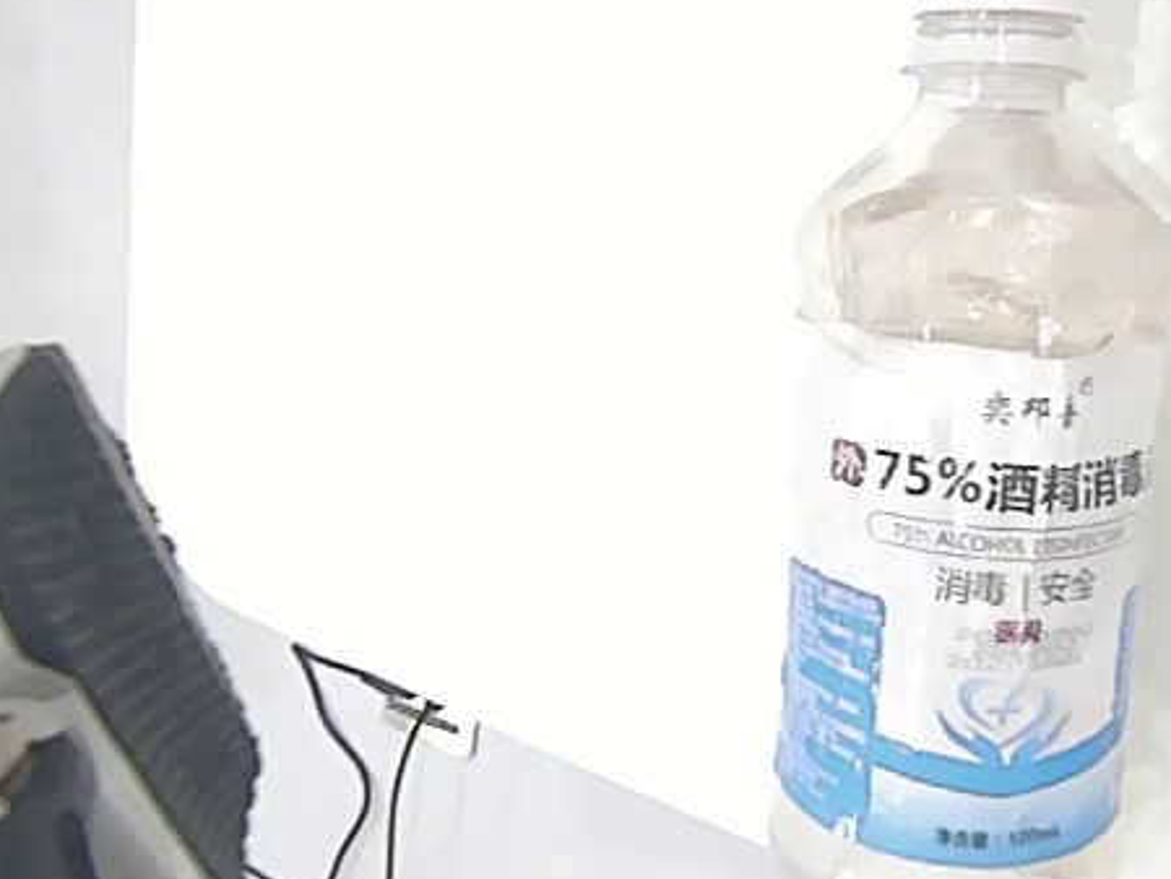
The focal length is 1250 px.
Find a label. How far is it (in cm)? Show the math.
Position in the image: (971, 495)
Opposite edges: (951, 864), (980, 350)
Span in the image = √((980 − 951)² + (864 − 350)²) = 515 px
Real span ≈ 8.9 cm
Depth = focal length × real span / span in the image = 1250 × 8.9 / 515 = 21.6 cm
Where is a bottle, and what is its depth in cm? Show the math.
Position in the image: (995, 266)
Opposite edges: (794, 446), (1147, 465)
Span in the image = √((1147 − 794)² + (465 − 446)²) = 354 px
Real span ≈ 6.0 cm
Depth = focal length × real span / span in the image = 1250 × 6.0 / 354 = 21.2 cm
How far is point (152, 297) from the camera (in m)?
0.355
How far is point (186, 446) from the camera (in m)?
0.361
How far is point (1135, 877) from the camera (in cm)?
26.4
